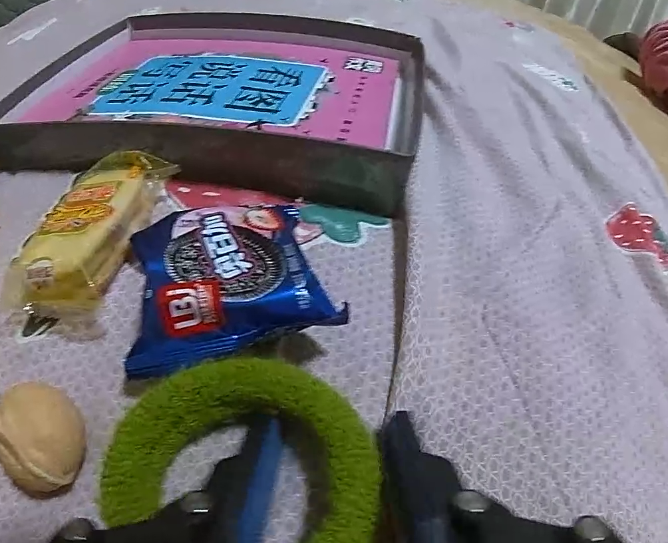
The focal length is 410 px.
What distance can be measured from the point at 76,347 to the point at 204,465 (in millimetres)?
67

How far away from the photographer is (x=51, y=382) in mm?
113

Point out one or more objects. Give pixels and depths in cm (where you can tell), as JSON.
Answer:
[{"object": "pink printed bedspread", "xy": [539, 253], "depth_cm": 18.2}, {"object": "blue cookie packet", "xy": [227, 287], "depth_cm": 12.2}, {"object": "walnut", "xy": [38, 438], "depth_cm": 8.3}, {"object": "fuzzy green ring", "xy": [240, 486]}]

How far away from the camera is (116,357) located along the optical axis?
12.4cm

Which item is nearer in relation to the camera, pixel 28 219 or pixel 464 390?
pixel 464 390

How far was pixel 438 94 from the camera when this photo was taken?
0.299 metres

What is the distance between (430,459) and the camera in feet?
0.306

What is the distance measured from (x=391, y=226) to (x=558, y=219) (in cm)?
9.9

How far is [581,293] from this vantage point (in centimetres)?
16.6

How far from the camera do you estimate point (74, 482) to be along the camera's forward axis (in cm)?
9.1

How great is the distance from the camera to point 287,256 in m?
0.133

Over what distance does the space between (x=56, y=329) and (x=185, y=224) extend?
6.5cm

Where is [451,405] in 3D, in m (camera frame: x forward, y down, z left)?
(0.121, 0.042, -0.038)

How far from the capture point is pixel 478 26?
503mm

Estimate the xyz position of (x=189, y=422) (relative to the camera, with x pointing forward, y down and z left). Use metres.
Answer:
(0.104, 0.042, 0.041)

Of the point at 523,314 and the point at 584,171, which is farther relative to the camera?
the point at 584,171

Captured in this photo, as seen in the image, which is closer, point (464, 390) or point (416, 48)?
point (464, 390)

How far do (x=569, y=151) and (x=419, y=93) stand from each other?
134 mm
